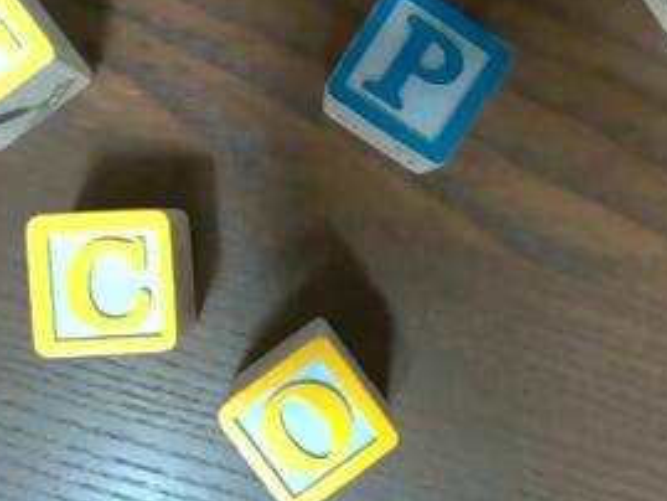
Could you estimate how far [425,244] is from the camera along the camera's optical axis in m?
0.203

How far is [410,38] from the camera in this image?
0.558 ft

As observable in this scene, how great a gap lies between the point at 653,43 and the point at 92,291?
14.8cm

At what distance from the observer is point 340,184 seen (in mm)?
201

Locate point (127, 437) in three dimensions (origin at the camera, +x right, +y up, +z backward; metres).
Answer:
(-0.051, -0.047, -0.202)

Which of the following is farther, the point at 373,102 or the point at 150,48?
the point at 150,48

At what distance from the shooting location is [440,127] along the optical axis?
0.171 m

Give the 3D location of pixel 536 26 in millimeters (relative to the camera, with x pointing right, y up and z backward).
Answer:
(51, 56, -202)

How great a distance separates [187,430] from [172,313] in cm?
4.5

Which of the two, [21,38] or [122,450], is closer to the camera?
[21,38]

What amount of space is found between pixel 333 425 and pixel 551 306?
68mm

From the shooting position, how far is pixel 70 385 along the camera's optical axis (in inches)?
7.92

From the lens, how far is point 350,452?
0.174m

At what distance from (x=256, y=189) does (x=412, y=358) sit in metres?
0.058

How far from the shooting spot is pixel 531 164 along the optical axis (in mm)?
203

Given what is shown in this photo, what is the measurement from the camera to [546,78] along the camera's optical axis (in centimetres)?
20.2

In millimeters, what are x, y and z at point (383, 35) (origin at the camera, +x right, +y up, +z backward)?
(10, 45, -170)

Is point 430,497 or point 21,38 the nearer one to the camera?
point 21,38

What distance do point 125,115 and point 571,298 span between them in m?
0.120

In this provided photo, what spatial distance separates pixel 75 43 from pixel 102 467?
0.342 ft

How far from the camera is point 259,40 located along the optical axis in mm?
200
